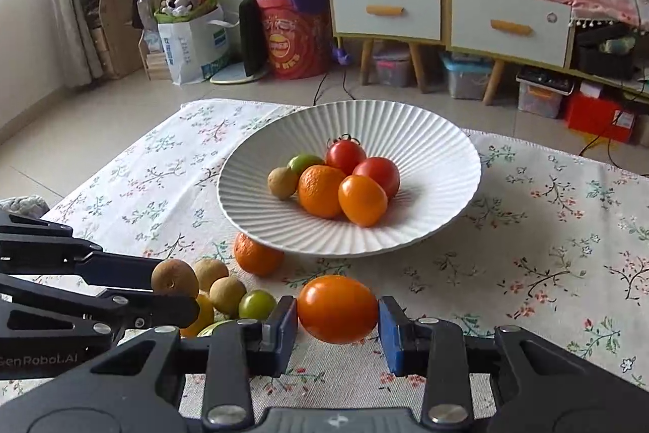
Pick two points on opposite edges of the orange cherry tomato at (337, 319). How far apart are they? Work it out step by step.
Physical size ≈ 2.6 cm
Opposite edges: (337, 274), (337, 344)
Size in the image = 344 - 274 = 70 px
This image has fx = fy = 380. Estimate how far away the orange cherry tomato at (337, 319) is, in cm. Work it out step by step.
Depth = focal length · physical size / size in the image = 380 · 2.6 / 70 = 14.1 cm
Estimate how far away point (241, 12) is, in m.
1.223
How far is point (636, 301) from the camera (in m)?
0.209
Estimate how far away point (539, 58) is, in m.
0.918
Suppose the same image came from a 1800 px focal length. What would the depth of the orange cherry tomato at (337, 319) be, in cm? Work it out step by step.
Depth = focal length · physical size / size in the image = 1800 · 2.6 / 70 = 66.9 cm
